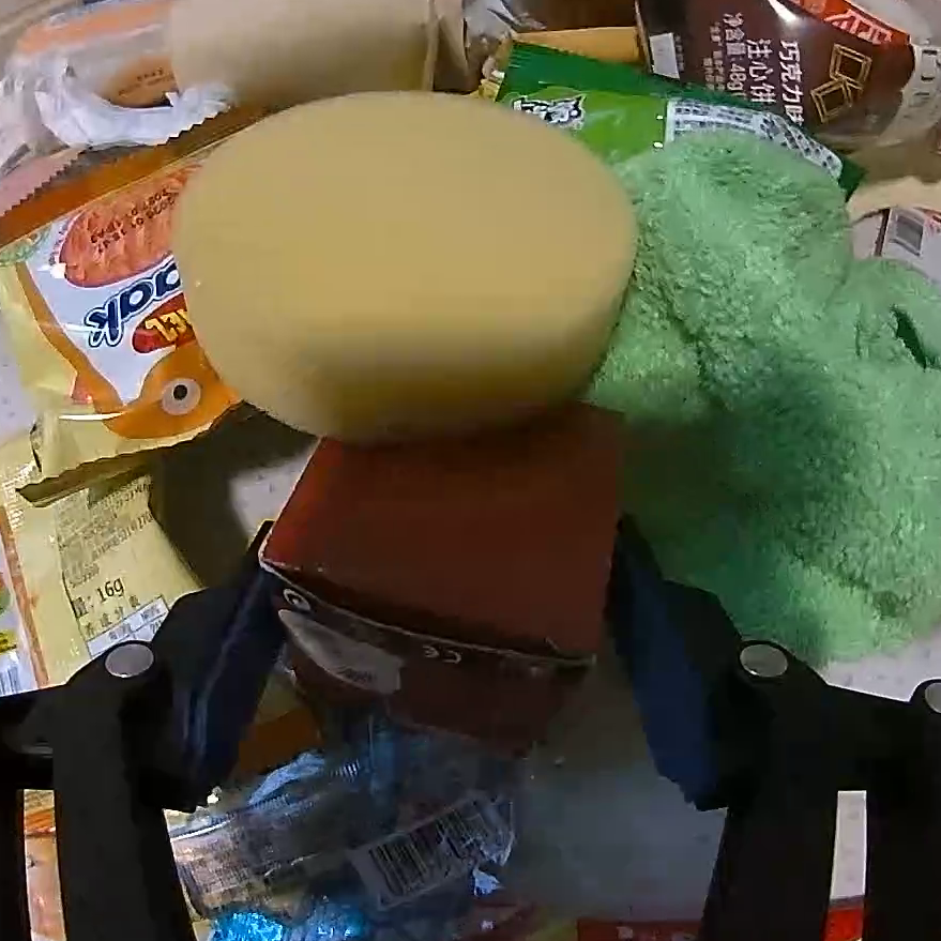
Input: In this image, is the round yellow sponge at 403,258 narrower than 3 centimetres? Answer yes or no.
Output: No
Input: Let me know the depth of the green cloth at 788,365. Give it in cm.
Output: 11.2 centimetres
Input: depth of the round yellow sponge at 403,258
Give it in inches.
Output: 4.1 inches
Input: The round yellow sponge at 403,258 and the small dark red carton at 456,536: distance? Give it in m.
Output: 0.044 metres
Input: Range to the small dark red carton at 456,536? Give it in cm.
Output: 9.6 centimetres
